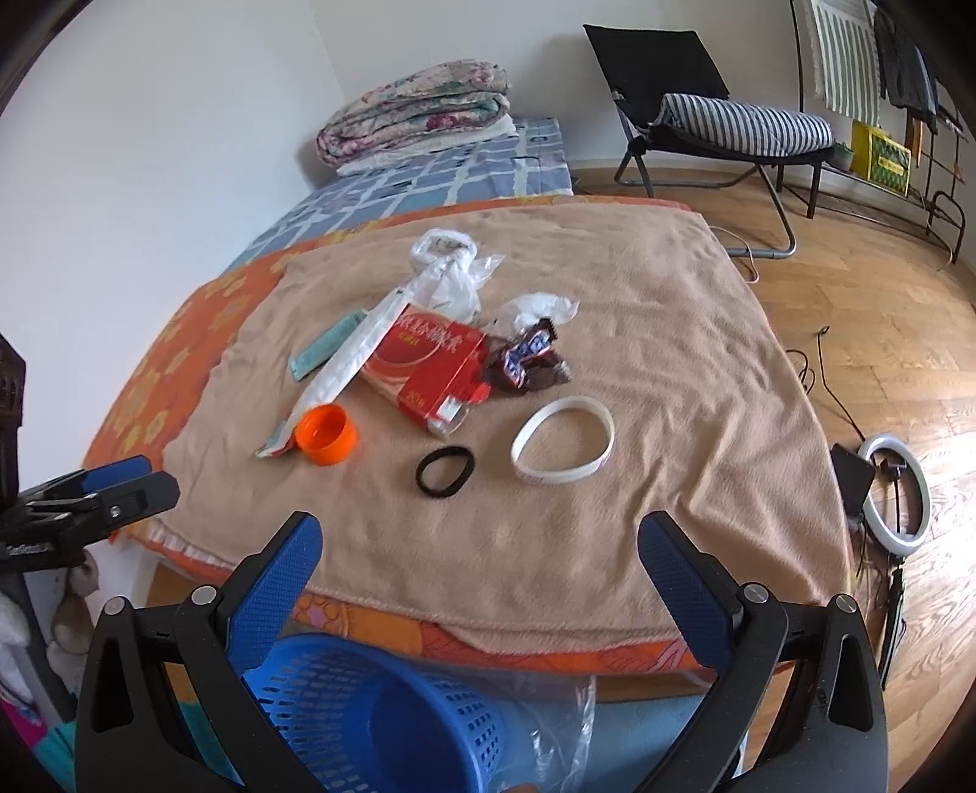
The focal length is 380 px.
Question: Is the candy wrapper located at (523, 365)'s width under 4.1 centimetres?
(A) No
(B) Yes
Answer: (A)

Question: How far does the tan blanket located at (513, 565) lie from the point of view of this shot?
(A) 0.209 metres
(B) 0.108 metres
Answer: (A)

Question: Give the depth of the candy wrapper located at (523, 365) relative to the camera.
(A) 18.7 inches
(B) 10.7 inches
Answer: (B)

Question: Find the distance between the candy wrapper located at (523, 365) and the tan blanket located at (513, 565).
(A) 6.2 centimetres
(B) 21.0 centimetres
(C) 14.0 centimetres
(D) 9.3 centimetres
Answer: (C)

